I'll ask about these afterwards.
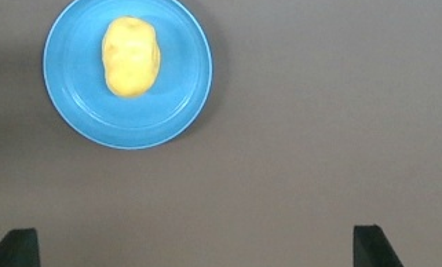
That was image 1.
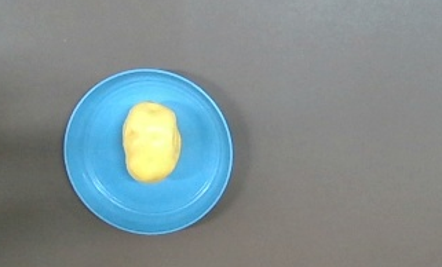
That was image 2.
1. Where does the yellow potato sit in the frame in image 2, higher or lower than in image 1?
lower
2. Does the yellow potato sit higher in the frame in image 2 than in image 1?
no
